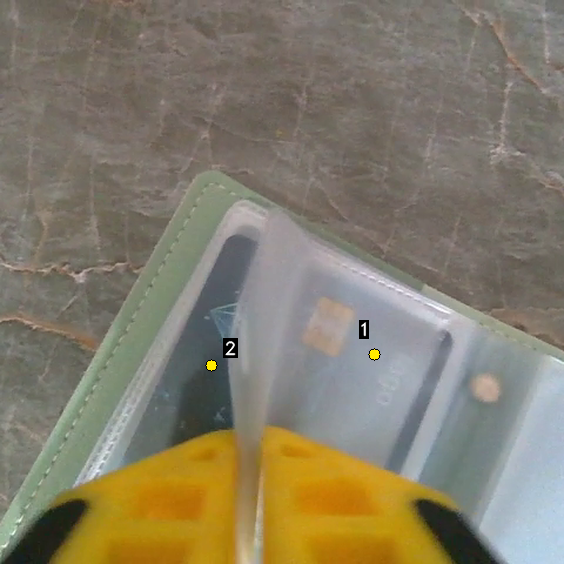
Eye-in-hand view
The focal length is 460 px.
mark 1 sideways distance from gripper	28 mm right
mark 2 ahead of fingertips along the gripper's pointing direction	19 mm
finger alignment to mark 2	9 mm left, then 7 mm up
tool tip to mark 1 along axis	17 mm
